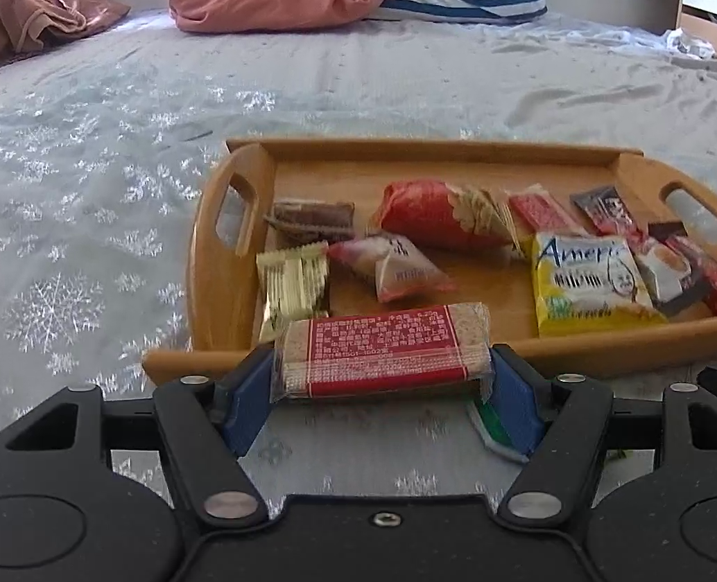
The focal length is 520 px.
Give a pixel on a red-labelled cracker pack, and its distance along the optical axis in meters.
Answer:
(383, 348), 0.151 meters

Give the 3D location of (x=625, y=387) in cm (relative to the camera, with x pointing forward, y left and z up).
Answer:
(22.8, -12.9, -5.1)

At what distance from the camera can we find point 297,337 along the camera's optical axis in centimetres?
15.5

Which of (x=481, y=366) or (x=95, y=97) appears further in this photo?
(x=95, y=97)

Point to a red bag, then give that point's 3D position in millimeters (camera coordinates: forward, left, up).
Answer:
(438, 213), at (287, -45, 43)

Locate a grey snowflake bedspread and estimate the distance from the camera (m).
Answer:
(8,224), 0.324 m

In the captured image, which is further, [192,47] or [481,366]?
[192,47]

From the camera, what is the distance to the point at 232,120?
1.586 feet

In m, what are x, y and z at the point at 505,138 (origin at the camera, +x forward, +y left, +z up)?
(0.479, -0.145, 0.149)

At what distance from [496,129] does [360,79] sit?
0.250 m

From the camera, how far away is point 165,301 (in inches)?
10.66

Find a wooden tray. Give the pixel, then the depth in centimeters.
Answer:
(223, 272), 25.9 centimeters

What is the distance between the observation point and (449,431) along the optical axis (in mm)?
210

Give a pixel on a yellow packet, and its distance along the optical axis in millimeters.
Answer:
(587, 283), 262 millimeters

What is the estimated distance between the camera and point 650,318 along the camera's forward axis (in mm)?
242

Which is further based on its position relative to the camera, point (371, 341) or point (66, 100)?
point (66, 100)

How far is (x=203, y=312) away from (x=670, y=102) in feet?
2.517

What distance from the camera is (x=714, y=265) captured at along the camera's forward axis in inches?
10.82

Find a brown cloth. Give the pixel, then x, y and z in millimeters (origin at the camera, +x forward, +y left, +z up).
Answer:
(8,26), at (876, 825, 574)

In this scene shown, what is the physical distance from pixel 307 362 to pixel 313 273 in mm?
124

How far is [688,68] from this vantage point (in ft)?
3.020

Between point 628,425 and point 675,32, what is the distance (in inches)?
58.08

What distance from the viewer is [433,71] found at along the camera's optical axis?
0.718 m
